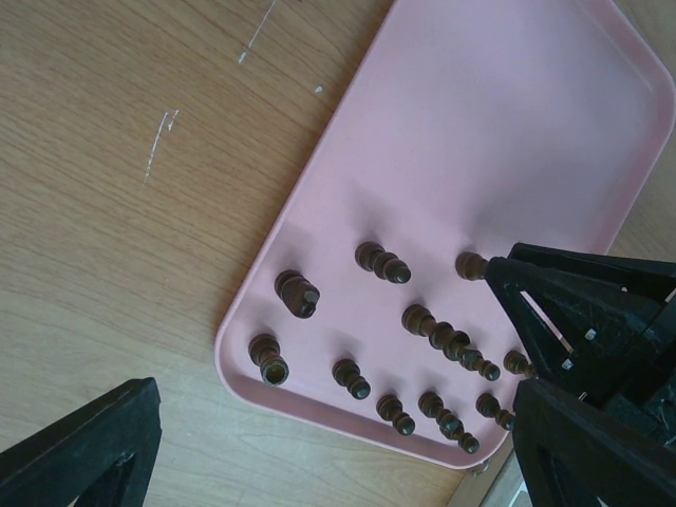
Query: Is it more than 54 centimetres from the camera to the surface at (x=477, y=290)?
Result: No.
Query: The surface at (x=407, y=118) is how far from the camera? (Unit: centimeters)
Result: 22.9 centimetres.
Query: Depth to the surface at (x=35, y=374), please. (Unit: centimeters)
Result: 19.0 centimetres.
Query: Is the surface at (x=45, y=255) farther from the camera than the surface at (x=405, y=17), or is it the other way around?
Result: The surface at (x=405, y=17).
Query: Tell me the distance between the camera and the surface at (x=264, y=285). (Unit: centimeters)
Result: 21.9 centimetres.
Query: How far off is the surface at (x=341, y=35) from whoever took this picture? (Unit: centimeters)
Result: 21.0 centimetres.
